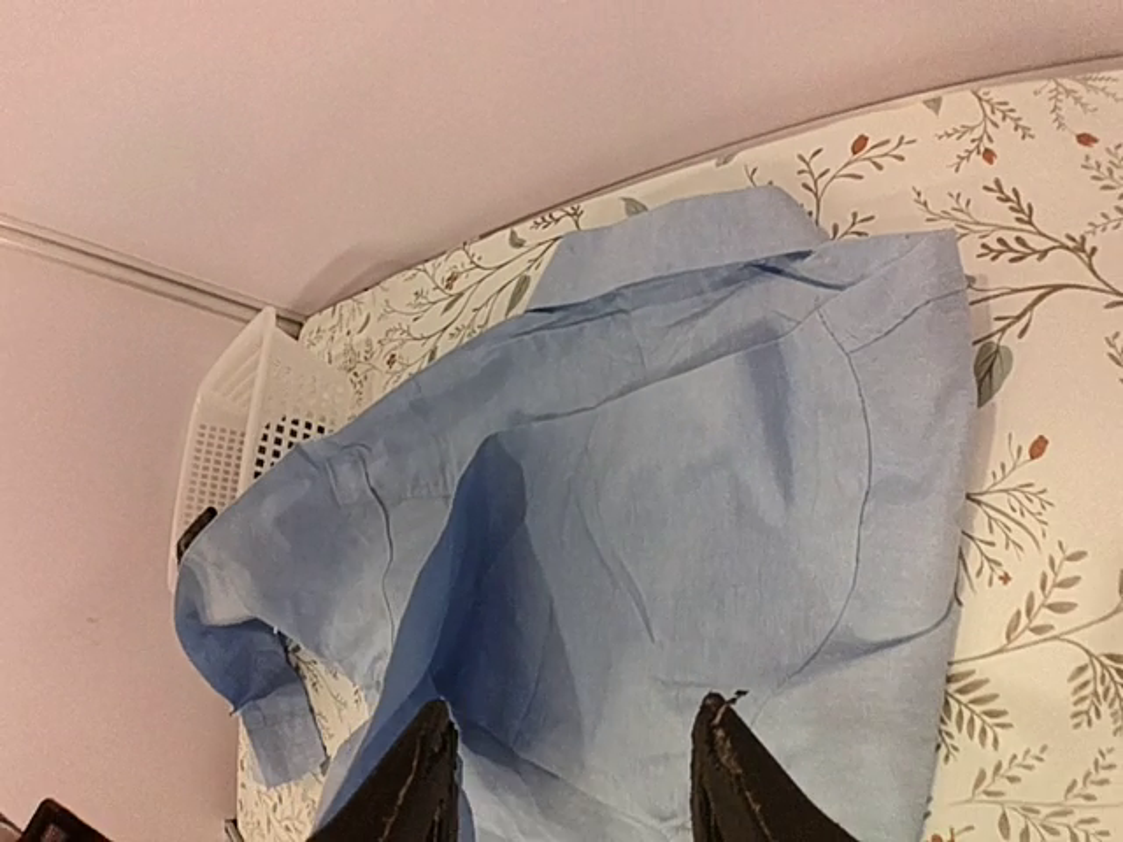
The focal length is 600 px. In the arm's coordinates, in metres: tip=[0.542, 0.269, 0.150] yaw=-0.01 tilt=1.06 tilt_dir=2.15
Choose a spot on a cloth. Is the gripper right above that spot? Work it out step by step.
Cloth: pixel (699, 492)
Where the gripper would land: (843, 660)
Offset right in the picture ≈ -0.051 m
Offset up in the picture ≈ 0.071 m
Picture right, in the arm's axes = (cos(yaw), sin(yaw)) = (cos(-0.01), sin(-0.01)) = (1.000, -0.010)
Picture up, in the arm's axes = (-sin(yaw), cos(yaw)) = (0.010, 1.000)
Move = offset right × picture right + offset up × picture up = -0.051 × (1.000, -0.010) + 0.071 × (0.010, 1.000) = (-0.050, 0.072) m
Target = tip + move = (0.542, 0.269) + (-0.050, 0.072) = (0.492, 0.341) m
Distance to move = √((-0.050)² + 0.072²) = 0.088 m
Lined up (within 0.02 m)? 0.088 ≥ 0.02, so no
